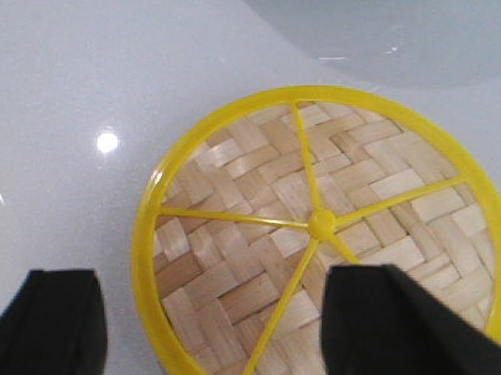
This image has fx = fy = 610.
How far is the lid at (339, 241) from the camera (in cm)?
36.5
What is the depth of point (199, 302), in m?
0.34
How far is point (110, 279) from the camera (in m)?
0.38
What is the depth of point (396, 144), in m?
0.38
